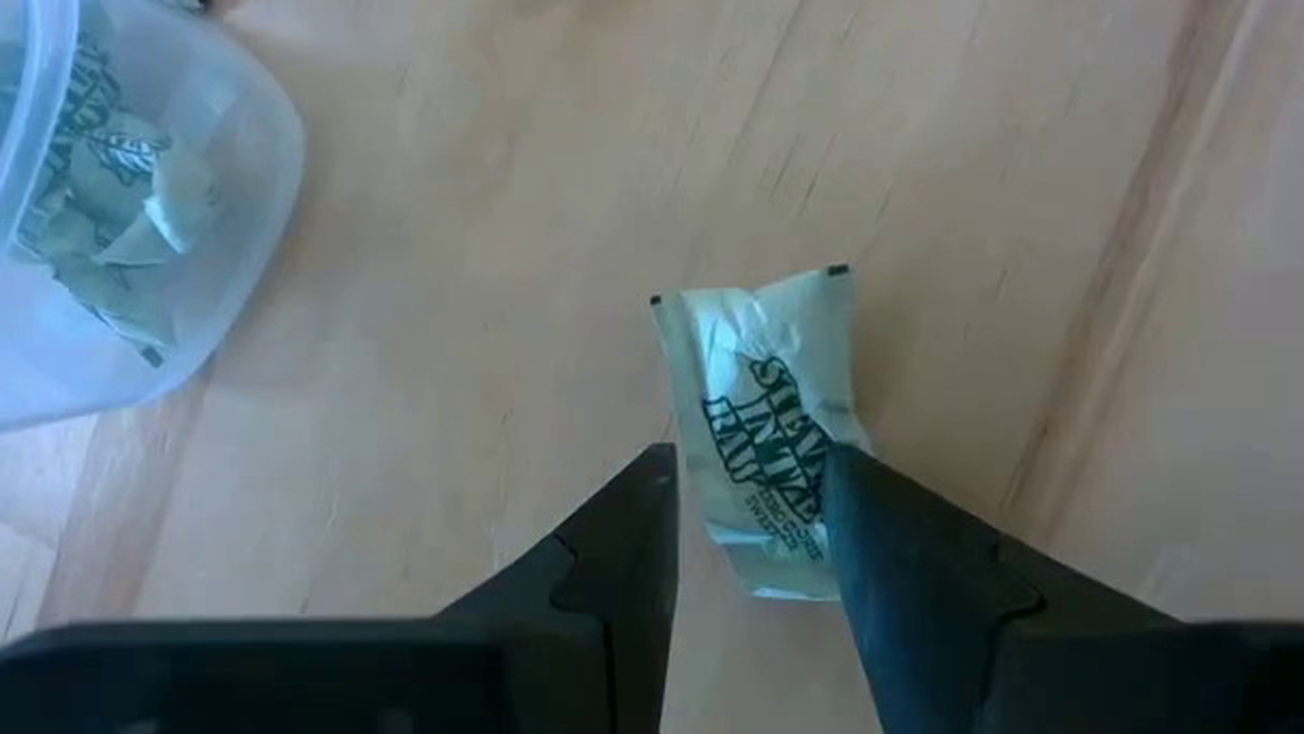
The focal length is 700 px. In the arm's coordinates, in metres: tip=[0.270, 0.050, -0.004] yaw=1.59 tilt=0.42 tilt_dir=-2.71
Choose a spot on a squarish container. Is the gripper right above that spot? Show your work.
Squarish container: at (198, 86)
Spot straight below the gripper: (756, 475)
Offset right in the picture ≈ -0.096 m
Offset up in the picture ≈ 0.066 m
Picture right, in the arm's axes = (cos(yaw), sin(yaw)) = (cos(1.59), sin(1.59)) = (-0.019, 1.000)
Picture up, in the arm's axes = (-sin(yaw), cos(yaw)) = (-1.000, -0.019)
Move = offset right × picture right + offset up × picture up = -0.096 × (-0.019, 1.000) + 0.066 × (-1.000, -0.019) = (-0.064, -0.097) m
Target = tip + move = (0.270, 0.050) + (-0.064, -0.097) = (0.206, -0.047) m
Distance to move = √((-0.064)² + (-0.097)²) = 0.116 m
Lined up (within 0.02 m)? 0.116 ≥ 0.02, so no
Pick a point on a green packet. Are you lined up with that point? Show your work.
Green packet: at (756, 344)
Spot straight below the gripper: (756, 475)
Offset right in the picture ≈ 0.000 m
Offset up in the picture ≈ 0.020 m
Picture right, in the arm's axes = (cos(yaw), sin(yaw)) = (cos(1.59), sin(1.59)) = (-0.019, 1.000)
Picture up, in the arm's axes = (-sin(yaw), cos(yaw)) = (-1.000, -0.019)
Move = offset right × picture right + offset up × picture up = 0.000 × (-0.019, 1.000) + 0.020 × (-1.000, -0.019) = (-0.020, 0.000) m
Target = tip + move = (0.270, 0.050) + (-0.020, 0.000) = (0.250, 0.050) m
Distance to move = √((-0.020)² + 0.000²) = 0.02000 m
Lined up (within 0.02 m)? 0.02000 ≥ 0.02, so no
